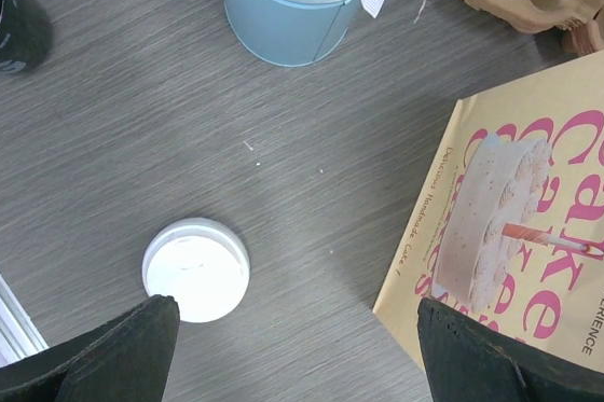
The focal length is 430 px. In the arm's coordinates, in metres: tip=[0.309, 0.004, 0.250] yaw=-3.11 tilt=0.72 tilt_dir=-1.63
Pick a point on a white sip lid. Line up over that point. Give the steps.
White sip lid: at (195, 262)
Spot straight below the gripper: (279, 232)
Offset right in the picture ~ -0.070 m
Offset up in the picture ~ -0.021 m
Picture right, in the arm's axes = (cos(yaw), sin(yaw)) = (cos(-3.11), sin(-3.11)) = (-1.000, -0.032)
Picture up, in the arm's axes = (-sin(yaw), cos(yaw)) = (0.032, -1.000)
Move = offset right * picture right + offset up * picture up = -0.070 * (-1.000, -0.032) + (-0.021) * (0.032, -1.000) = (0.069, 0.023) m
Goal = tip + move = (0.309, 0.004) + (0.069, 0.023) = (0.378, 0.027) m
Distance to move = sqrt(0.069**2 + 0.023**2) = 0.073 m
Lined up already (within 0.02 m)? 0.073 >= 0.02, so no
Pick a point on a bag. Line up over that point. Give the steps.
Bag: at (526, 235)
Spot straight below the gripper: (279, 232)
Offset right in the picture ~ 0.127 m
Offset up in the picture ~ 0.016 m
Picture right, in the arm's axes = (cos(yaw), sin(yaw)) = (cos(-3.11), sin(-3.11)) = (-1.000, -0.032)
Picture up, in the arm's axes = (-sin(yaw), cos(yaw)) = (0.032, -1.000)
Move = offset right * picture right + offset up * picture up = 0.127 * (-1.000, -0.032) + 0.016 * (0.032, -1.000) = (-0.126, -0.020) m
Goal = tip + move = (0.309, 0.004) + (-0.126, -0.020) = (0.183, -0.016) m
Distance to move = sqrt((-0.126)**2 + (-0.020)**2) = 0.128 m
Lined up already (within 0.02 m)? 0.128 >= 0.02, so no
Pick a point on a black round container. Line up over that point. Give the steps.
Black round container: at (7, 32)
Spot straight below the gripper: (279, 232)
Offset right in the picture ~ -0.172 m
Offset up in the picture ~ 0.137 m
Picture right, in the arm's axes = (cos(yaw), sin(yaw)) = (cos(-3.11), sin(-3.11)) = (-1.000, -0.032)
Picture up, in the arm's axes = (-sin(yaw), cos(yaw)) = (0.032, -1.000)
Move = offset right * picture right + offset up * picture up = -0.172 * (-1.000, -0.032) + 0.137 * (0.032, -1.000) = (0.176, -0.131) m
Goal = tip + move = (0.309, 0.004) + (0.176, -0.131) = (0.485, -0.127) m
Distance to move = sqrt(0.176**2 + (-0.131)**2) = 0.219 m
Lined up already (within 0.02 m)? 0.219 >= 0.02, so no
